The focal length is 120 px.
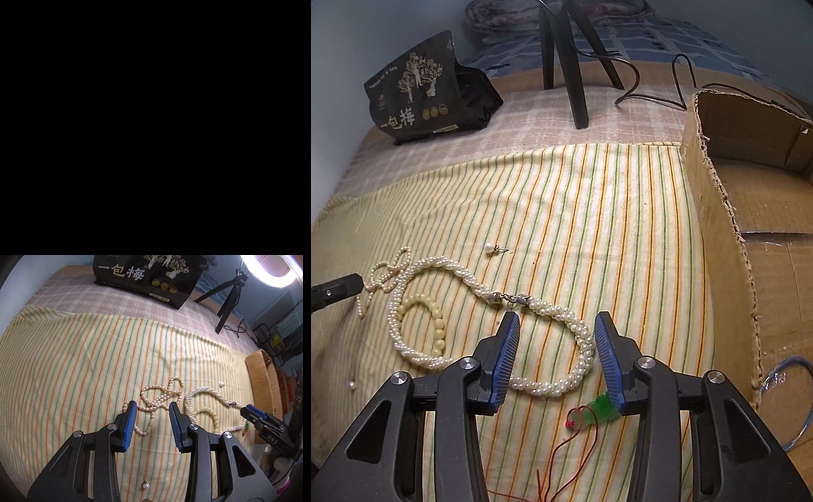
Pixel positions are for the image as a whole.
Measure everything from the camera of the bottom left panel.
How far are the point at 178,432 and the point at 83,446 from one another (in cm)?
6.7

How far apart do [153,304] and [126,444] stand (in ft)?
0.82

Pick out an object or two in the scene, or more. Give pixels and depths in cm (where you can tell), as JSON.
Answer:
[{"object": "thin pearl strand", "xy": [161, 395]}, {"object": "striped bedspread", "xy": [76, 369], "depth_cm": 12.5}]

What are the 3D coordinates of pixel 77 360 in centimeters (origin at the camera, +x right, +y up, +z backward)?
(-9.7, 1.8, -12.8)

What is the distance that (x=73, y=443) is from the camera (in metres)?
0.05

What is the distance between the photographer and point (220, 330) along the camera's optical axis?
0.27 m

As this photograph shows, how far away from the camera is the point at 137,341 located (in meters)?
0.17

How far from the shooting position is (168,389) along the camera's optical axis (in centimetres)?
15.7

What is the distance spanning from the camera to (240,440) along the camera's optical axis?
0.17 m

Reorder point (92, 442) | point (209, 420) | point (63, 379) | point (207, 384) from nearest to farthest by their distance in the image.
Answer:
1. point (92, 442)
2. point (63, 379)
3. point (209, 420)
4. point (207, 384)

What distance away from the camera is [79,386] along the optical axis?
0.12 metres

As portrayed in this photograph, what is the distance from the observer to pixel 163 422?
139 millimetres

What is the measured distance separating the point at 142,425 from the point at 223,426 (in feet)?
0.48

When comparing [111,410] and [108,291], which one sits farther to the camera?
[108,291]

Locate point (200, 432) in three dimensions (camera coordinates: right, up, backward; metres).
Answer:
(0.033, -0.040, -0.068)

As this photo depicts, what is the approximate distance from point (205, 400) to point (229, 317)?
0.40 m

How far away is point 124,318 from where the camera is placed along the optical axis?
176 mm

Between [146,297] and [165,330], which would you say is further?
[146,297]
